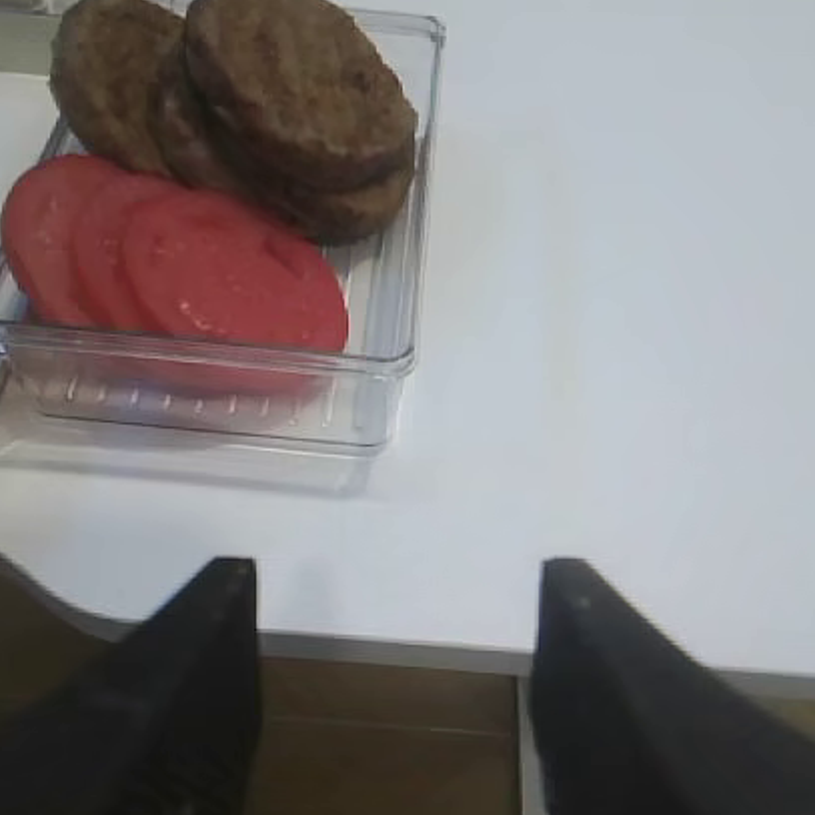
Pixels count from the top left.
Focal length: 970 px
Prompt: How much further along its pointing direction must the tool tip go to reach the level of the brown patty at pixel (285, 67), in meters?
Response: 0.277

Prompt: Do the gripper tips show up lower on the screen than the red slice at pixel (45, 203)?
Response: yes

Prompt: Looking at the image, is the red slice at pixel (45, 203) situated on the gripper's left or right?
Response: left

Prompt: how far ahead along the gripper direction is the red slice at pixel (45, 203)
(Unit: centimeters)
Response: 21.7

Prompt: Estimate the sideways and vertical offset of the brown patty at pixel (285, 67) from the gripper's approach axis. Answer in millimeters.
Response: 41 to the left and 59 up

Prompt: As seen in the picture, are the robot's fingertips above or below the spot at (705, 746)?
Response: above

